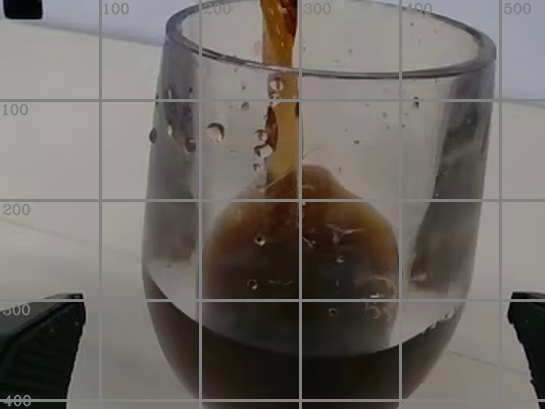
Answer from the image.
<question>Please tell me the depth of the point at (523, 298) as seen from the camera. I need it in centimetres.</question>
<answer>About 10.4 cm.</answer>
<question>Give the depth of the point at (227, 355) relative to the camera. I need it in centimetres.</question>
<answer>About 13.2 cm.</answer>
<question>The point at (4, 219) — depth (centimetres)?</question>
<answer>About 38.9 cm.</answer>
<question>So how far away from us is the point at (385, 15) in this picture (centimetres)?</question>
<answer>About 13.0 cm.</answer>
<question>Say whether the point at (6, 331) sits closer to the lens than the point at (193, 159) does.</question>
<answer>Yes.</answer>
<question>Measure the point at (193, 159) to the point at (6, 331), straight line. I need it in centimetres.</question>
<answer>About 6.1 cm.</answer>
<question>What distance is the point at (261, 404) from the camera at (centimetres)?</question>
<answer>About 13.4 cm.</answer>
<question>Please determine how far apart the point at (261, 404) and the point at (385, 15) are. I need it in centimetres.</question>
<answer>About 8.4 cm.</answer>
